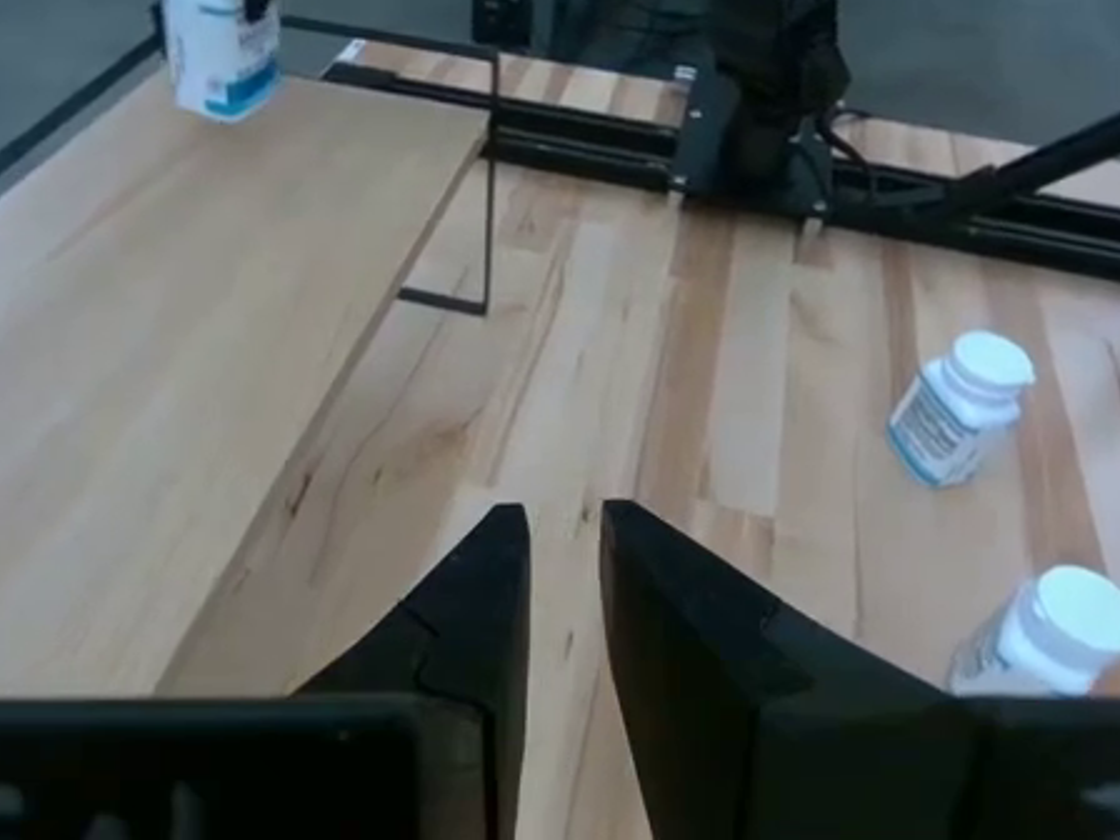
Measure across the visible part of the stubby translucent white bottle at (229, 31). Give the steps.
Actual size ≈ 5.0 cm
Edge pixels: (166, 31), (278, 31)
Size in the image = 278 - 166 = 112 px
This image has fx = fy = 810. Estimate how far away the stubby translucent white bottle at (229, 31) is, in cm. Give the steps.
Distance = focal length · actual size / size in the image = 810 · 5.0 / 112 = 36.2 cm
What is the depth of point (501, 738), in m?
0.07
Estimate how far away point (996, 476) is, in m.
0.48
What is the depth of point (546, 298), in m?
0.57
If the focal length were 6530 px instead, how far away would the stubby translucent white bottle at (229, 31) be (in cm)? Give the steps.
Distance = focal length · actual size / size in the image = 6530 · 5.0 / 112 = 291.5 cm
